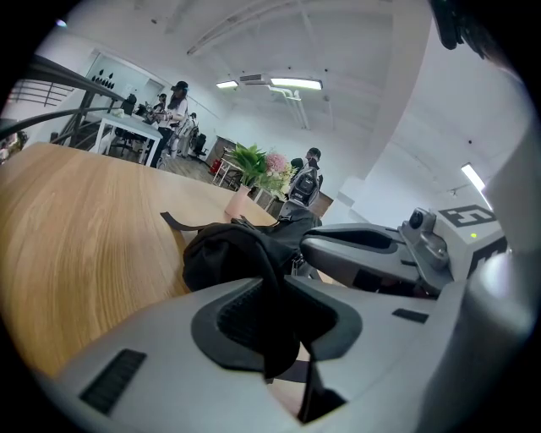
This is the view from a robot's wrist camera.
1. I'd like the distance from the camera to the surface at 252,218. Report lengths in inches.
23.9 inches
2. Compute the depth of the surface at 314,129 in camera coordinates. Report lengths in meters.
3.007 meters
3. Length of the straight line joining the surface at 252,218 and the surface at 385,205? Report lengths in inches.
118.7 inches
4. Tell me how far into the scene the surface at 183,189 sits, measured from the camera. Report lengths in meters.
0.430 meters
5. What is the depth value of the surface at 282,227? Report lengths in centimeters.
39.7 centimeters
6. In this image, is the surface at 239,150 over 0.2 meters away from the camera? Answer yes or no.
Yes
